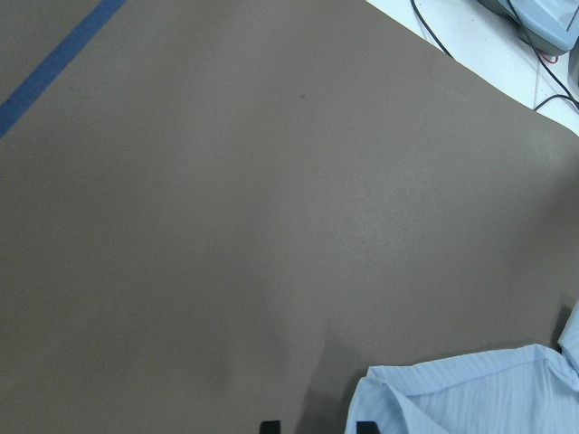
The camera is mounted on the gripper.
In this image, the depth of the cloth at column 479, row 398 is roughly 9 inches.
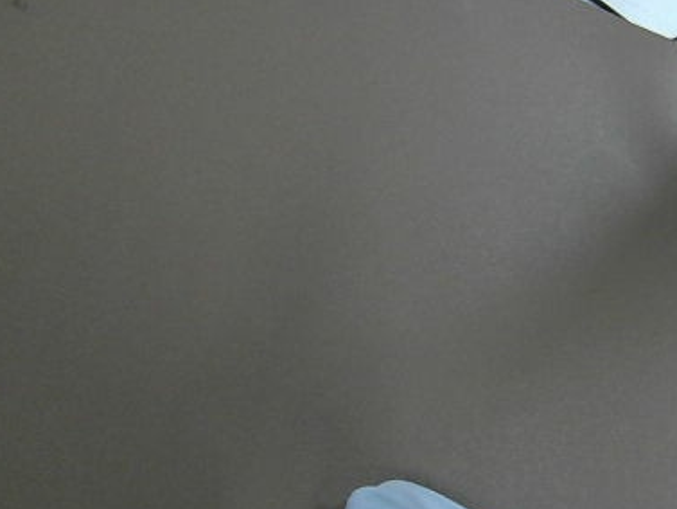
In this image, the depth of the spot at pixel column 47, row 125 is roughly 9 inches.
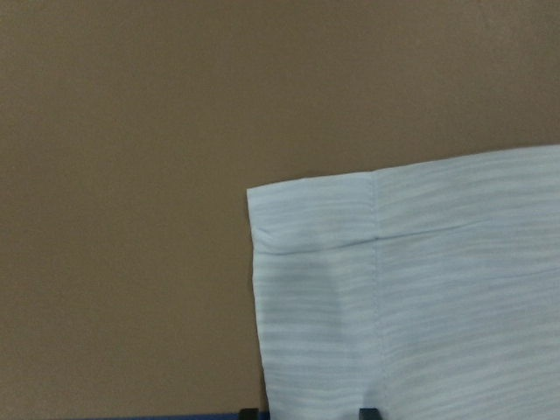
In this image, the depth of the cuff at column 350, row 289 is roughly 6 inches.
